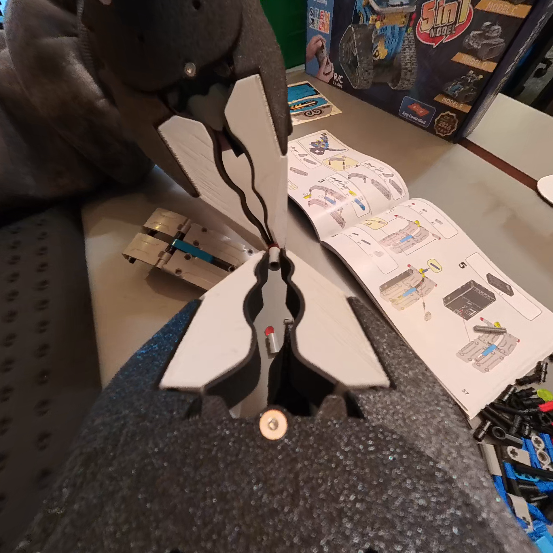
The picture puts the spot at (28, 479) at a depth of 0.140 metres.
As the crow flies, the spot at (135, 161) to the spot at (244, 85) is 0.201 metres.
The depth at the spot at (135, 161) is 0.261 metres.
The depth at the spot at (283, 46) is 0.434 metres.
